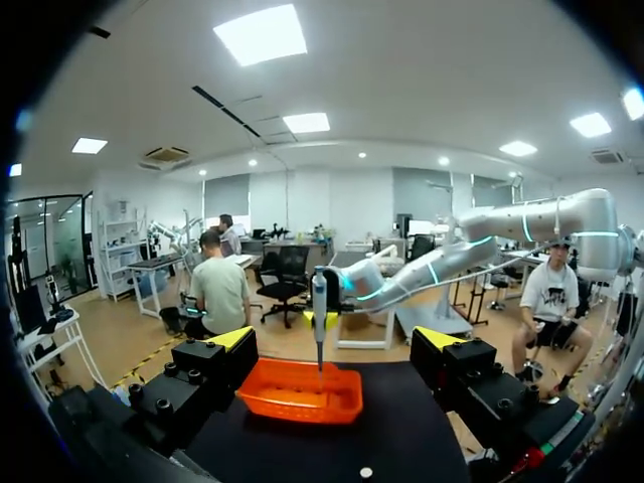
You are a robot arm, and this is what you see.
The distance between the lens and pixel 334,348 is 1.93 m.
Checking pixel 430,240 against pixel 434,173, the one with less depth is pixel 430,240.
The nearer to the camera, of pixel 333,143 and pixel 230,189, is pixel 333,143.
From where the picture was taken, pixel 255,127 is about 2.63 m away.
